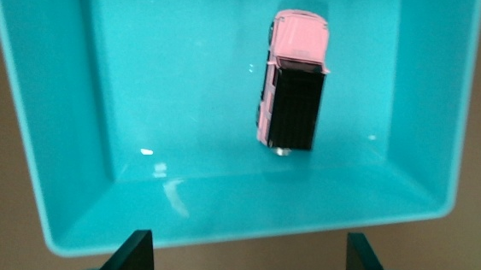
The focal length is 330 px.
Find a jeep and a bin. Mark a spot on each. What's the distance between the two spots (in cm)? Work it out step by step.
Jeep: at (292, 92), depth ≈ 26.8 cm
Bin: at (256, 221), depth ≈ 27.2 cm
Offset in the image plane ≈ 11.0 cm
Depth offset = 27.2 − 26.8 = 0.4 cm
Straight-line distance = √(offset in the image plane² + depth offset²) = √(11.0² + 0.4²) = 11.0 cm
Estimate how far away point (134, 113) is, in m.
0.300
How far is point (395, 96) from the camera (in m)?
0.334
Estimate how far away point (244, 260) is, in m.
0.355
